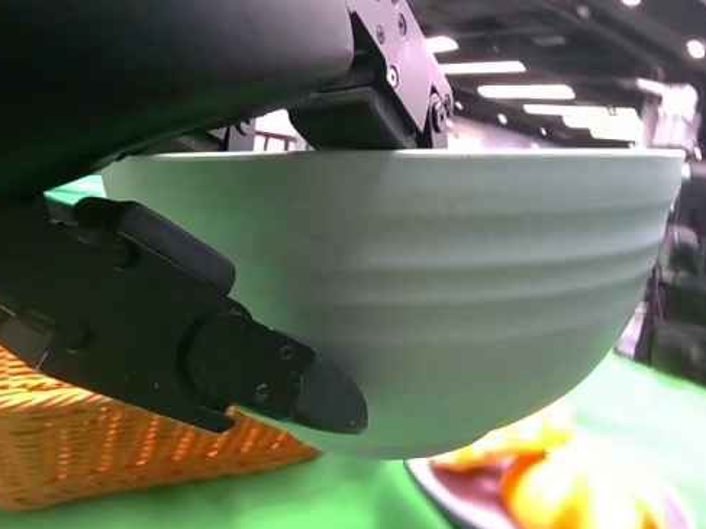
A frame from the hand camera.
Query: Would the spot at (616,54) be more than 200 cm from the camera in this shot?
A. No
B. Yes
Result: B
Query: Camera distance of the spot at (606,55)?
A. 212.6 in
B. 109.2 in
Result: A
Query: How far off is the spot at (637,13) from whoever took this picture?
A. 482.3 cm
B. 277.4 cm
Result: A
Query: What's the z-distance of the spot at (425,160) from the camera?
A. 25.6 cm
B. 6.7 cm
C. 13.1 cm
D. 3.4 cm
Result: C
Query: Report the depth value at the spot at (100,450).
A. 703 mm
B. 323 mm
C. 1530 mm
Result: B
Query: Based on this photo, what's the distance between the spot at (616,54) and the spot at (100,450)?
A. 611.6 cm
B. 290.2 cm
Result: A
